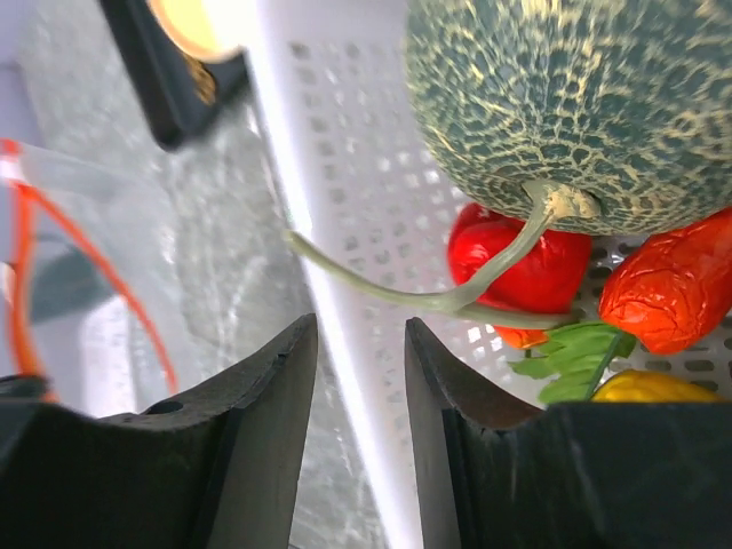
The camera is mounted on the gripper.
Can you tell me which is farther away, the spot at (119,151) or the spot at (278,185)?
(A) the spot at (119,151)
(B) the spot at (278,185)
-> A
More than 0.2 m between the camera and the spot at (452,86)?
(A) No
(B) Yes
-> A
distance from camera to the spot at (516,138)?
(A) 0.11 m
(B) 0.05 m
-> A
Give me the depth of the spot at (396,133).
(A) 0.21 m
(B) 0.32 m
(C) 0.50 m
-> A
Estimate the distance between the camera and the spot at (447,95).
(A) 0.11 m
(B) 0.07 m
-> A
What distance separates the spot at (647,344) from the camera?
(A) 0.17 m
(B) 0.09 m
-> A
